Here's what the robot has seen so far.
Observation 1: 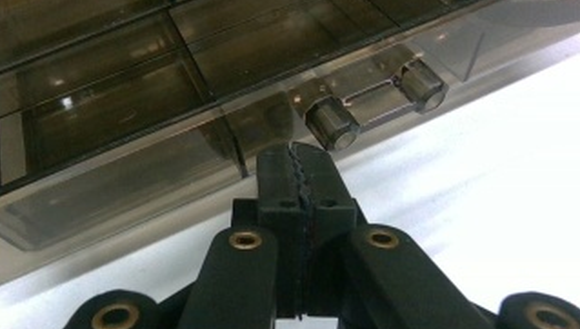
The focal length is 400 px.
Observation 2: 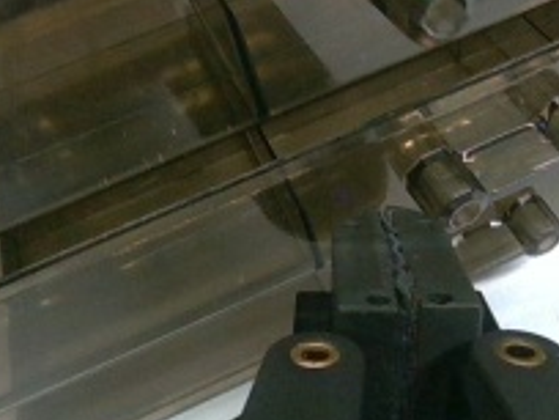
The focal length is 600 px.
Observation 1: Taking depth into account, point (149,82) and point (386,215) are 12.8 centimeters apart.
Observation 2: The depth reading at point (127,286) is 10.4 centimeters.
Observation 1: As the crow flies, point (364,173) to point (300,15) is 10.7 centimeters.
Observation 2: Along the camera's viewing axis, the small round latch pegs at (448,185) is 9.1 centimeters out.
